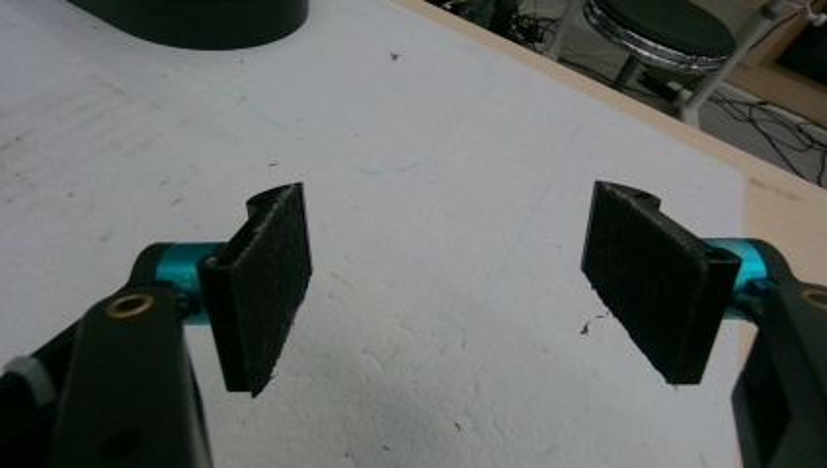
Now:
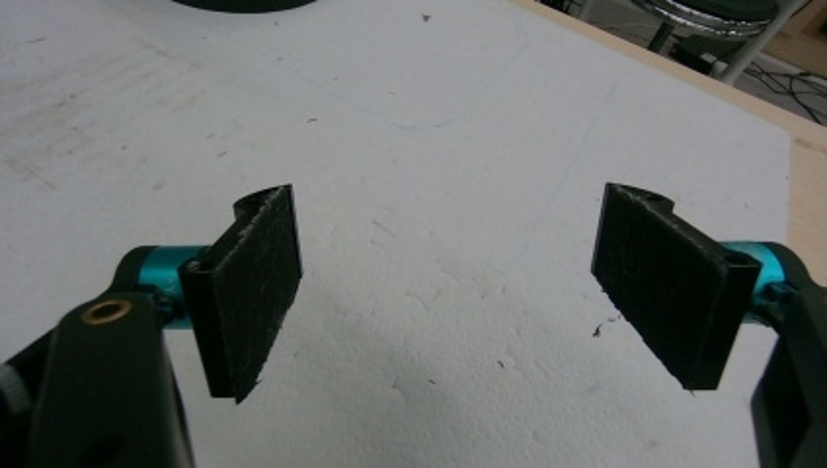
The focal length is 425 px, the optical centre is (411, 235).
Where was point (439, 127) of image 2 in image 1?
[404, 171]
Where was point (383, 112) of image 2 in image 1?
[347, 155]
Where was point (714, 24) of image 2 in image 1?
[677, 58]
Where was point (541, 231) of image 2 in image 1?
[503, 280]
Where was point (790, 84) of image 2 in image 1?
[750, 112]
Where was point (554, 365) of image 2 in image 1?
[513, 425]
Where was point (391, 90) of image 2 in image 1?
[356, 132]
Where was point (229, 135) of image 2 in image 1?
[185, 181]
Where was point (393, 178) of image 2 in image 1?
[354, 226]
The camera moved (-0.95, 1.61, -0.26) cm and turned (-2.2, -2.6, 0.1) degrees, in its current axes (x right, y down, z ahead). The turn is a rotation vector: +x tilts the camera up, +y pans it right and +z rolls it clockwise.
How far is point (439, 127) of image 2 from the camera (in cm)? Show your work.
Match in image 1: (404, 171)
Lens distortion: small
Without the rotation = (404, 171) rotated by (2.2, 2.6, -0.1) degrees = (423, 154)
Shift in y = 154 − 127 = 27 px
Pixels from centre = 154 − 235 = -81 px
Depth = (focal length × move down − pixels from centre × move ahead) / shift = (425 × 1.61 − (-81) × (-0.26)) / 27 = (684.25 − 21.06) / 27 = 663.19 / 27 = 24.6 cm
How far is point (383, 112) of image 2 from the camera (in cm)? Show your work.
Match in image 1: (347, 155)
Lens distortion: small
Without the rotation = (347, 155) rotated by (2.2, 2.6, -0.1) degrees = (366, 139)
Shift in y = 139 − 112 = 27 px
Pixels from centre = 139 − 235 = -96 px
Depth = (focal length × move down − pixels from centre × move ahead) / shift = (425 × 1.61 − (-96) × (-0.26)) / 27 = (684.25 − 24.96) / 27 = 659.29 / 27 = 24.4 cm
